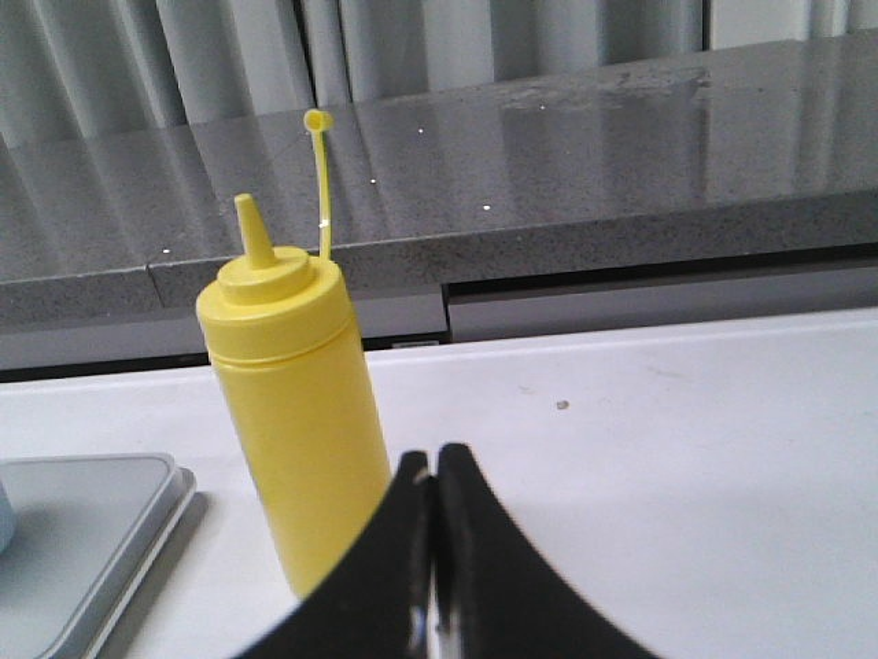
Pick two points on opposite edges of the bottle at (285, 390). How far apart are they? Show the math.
Actual span ≈ 5.9 cm
Endpoints: (229, 409), (365, 364)
Span in pixels = sqrt((365 - 229)^2 + (409 - 364)^2) = 143 px
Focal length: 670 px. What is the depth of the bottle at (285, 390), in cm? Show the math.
Distance from the camera = focal length * actual span / span in pixels = 670 * 5.9 / 143 = 27.6 cm
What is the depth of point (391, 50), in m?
1.065
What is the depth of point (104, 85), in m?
1.137
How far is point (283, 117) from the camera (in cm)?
100.7
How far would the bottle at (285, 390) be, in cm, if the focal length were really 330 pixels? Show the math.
Distance from the camera = focal length * actual span / span in pixels = 330 * 5.9 / 143 = 13.6 cm
